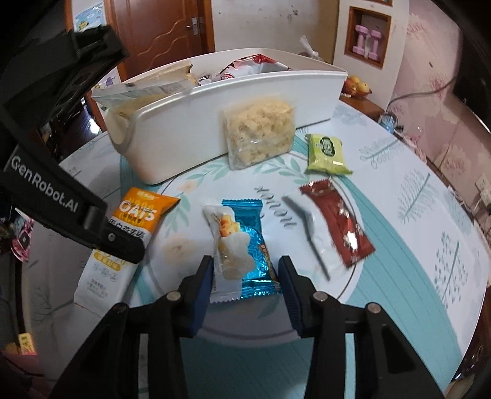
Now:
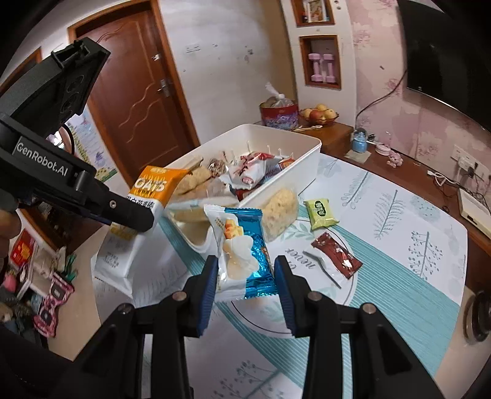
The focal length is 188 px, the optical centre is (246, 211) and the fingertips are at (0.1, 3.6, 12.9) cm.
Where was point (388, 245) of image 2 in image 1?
[412, 238]
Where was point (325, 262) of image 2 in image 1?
[315, 225]
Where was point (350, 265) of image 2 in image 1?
[356, 245]
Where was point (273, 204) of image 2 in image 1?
[254, 110]
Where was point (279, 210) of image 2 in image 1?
[261, 121]
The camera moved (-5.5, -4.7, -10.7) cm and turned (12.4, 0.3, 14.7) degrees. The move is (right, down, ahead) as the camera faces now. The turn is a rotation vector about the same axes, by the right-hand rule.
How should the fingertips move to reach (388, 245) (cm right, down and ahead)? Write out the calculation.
In image 1: (412, 238)
Lens distortion: noticeable, but triangulation still works here
Without the rotation = (412, 238) rotated by (-12.4, -0.3, -14.7) degrees = (422, 235)
Shift in x = 422 - 388 = 34 px
Pixels from centre = 422 - 246 = 176 px
Depth = (focal length * move right - pixels from centre * move ahead) / shift = (188 * (-5.5) - 176 * (-10.7)) / 34 = (-1034 - (-1883.2)) / 34 = 849.2 / 34 = 25.0 cm
Right of the camera ≈ 24.4 cm
Down from the camera ≈ 5.9 cm
Offset = (right, down, depth) - fingertips = (24.4, 5.9, 25.0) - (0.1, 3.6, 12.9) = (24.3, 2.3, 12.1) cm
Between the fingers? no
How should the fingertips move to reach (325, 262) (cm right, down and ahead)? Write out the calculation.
In image 1: (315, 225)
Lens distortion: too large to triangulate
Estimated depth ≈ 24.3 cm
Right of the camera ≈ 11.3 cm
Down from the camera ≈ 7.3 cm
Offset = (right, down, depth) - fingertips = (11.3, 7.3, 24.3) - (0.1, 3.6, 12.9) = (11.2, 3.7, 11.4) cm
Between the fingers? no
